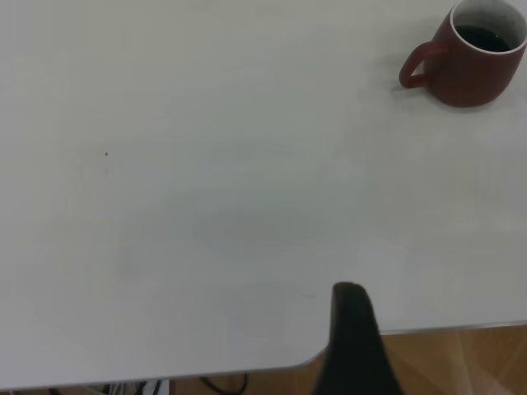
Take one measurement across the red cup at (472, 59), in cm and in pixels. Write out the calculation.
Real size ≈ 9.7 cm
Endpoints: (438, 28), (504, 88)
Size in the image = √((504 − 438)² + (88 − 28)²) = 89 px
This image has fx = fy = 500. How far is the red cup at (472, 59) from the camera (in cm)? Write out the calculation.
Depth = focal length × real size / size in the image = 500 × 9.7 / 89 = 54.5 cm
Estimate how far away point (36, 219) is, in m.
0.512
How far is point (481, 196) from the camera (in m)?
0.524
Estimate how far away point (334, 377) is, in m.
0.088
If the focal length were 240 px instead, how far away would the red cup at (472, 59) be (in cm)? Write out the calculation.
Depth = focal length × real size / size in the image = 240 × 9.7 / 89 = 26.2 cm
